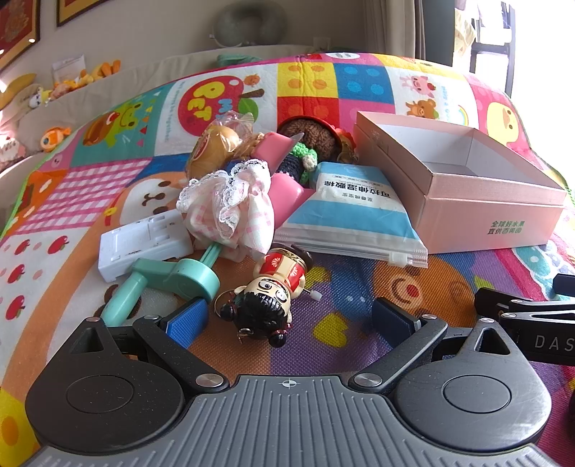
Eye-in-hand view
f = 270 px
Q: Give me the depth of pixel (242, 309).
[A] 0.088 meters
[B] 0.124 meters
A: B
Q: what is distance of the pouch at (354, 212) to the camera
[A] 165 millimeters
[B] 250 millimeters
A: A
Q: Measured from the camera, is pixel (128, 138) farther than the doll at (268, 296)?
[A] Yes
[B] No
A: A
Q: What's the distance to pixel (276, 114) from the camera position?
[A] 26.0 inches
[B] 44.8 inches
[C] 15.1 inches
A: C
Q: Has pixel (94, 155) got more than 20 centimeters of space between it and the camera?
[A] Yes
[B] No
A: A
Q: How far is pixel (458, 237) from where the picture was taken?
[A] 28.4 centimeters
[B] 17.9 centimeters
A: B
